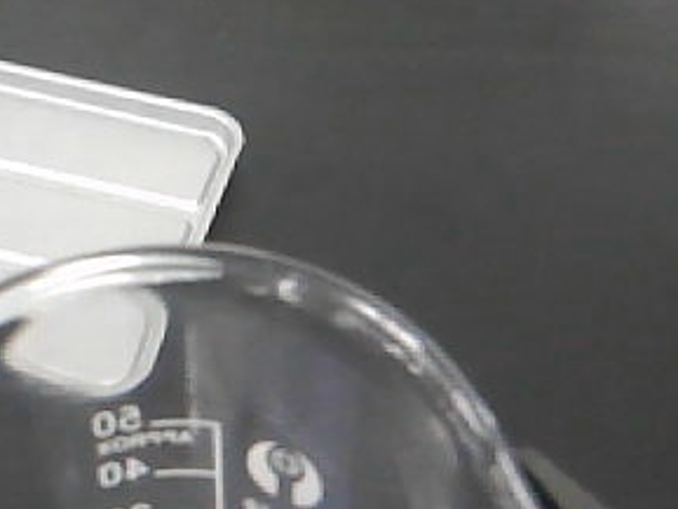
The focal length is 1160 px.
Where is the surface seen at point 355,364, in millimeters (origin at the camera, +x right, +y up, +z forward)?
(2, -11, 114)

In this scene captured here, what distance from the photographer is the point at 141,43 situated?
0.49 m

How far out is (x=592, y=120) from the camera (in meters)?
0.49

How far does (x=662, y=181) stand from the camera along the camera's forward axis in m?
0.47

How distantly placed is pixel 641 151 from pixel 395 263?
0.12m

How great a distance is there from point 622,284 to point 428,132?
9.8 centimetres

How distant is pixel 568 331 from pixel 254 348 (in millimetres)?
307

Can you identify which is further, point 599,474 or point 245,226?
point 245,226

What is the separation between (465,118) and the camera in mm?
484

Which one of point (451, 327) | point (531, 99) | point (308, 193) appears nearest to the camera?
point (451, 327)

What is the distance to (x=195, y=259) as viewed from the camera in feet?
0.38

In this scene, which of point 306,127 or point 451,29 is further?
point 451,29

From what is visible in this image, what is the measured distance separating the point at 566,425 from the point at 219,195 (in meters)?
0.14

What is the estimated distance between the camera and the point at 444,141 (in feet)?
1.55

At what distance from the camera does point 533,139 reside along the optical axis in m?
0.48

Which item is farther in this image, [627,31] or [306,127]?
[627,31]

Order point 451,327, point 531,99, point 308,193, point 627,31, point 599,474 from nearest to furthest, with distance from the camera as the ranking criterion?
point 599,474, point 451,327, point 308,193, point 531,99, point 627,31

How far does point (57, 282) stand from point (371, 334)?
31mm

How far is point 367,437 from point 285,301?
1.5 cm

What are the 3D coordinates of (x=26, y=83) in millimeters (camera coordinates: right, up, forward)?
(-125, 69, 454)

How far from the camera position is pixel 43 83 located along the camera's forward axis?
0.45 m

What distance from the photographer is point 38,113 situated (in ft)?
1.47

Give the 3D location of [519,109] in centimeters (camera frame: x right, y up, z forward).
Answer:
(7.3, 6.0, 49.2)
